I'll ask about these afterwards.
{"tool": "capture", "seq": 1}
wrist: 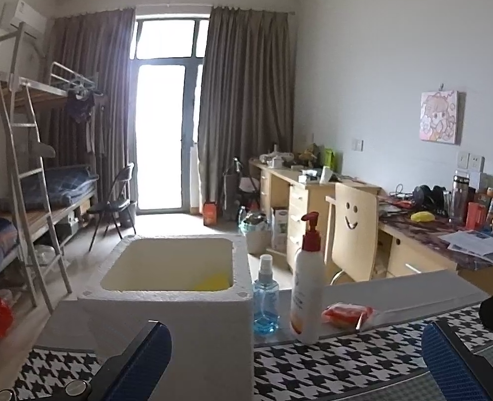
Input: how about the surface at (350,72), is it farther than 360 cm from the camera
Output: no
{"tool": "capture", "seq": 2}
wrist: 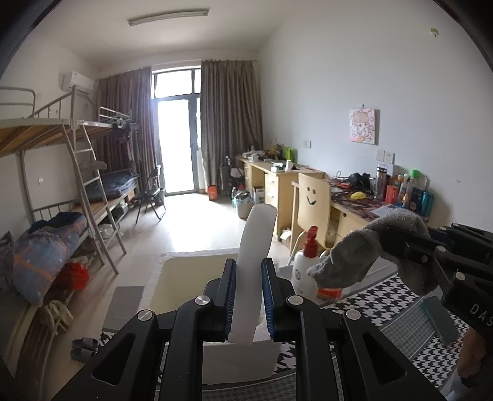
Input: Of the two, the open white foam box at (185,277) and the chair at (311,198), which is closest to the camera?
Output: the open white foam box
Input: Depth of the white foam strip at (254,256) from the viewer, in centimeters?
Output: 13.0 cm
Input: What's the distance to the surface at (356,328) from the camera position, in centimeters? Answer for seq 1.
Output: 41.8 cm
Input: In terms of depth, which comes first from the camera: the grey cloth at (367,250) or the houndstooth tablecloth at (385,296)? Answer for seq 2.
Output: the grey cloth
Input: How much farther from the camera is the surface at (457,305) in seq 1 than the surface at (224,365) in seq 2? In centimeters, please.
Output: 30.2 cm
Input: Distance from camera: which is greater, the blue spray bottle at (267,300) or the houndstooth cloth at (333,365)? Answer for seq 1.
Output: the blue spray bottle
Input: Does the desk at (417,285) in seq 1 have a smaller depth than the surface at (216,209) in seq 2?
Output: yes
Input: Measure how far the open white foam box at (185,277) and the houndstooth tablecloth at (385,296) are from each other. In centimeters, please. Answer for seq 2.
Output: 46.4 cm
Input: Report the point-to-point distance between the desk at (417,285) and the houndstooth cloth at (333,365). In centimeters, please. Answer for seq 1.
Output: 33.7 cm
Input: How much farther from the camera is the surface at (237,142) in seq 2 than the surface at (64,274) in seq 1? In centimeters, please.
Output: 158.8 cm
